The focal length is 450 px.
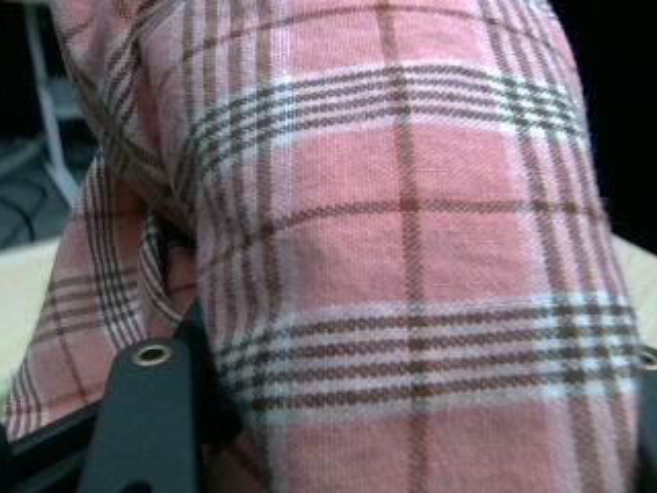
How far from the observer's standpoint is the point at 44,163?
1.94 m

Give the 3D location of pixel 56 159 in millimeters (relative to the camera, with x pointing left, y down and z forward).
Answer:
(1087, -349, 1765)

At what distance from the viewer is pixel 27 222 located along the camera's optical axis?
5.255ft

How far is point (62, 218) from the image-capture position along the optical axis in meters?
1.66

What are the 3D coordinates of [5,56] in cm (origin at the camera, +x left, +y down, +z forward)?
(131.8, -77.4, 179.6)

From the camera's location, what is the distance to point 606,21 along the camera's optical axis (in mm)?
1227

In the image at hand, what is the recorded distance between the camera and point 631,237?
4.265 ft

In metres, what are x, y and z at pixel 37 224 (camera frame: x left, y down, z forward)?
(1.054, -0.078, 1.602)

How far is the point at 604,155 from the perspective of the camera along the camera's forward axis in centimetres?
131.2

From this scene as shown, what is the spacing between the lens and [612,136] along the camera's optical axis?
128.3 centimetres

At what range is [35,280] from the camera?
370 mm

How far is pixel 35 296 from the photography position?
0.35 meters
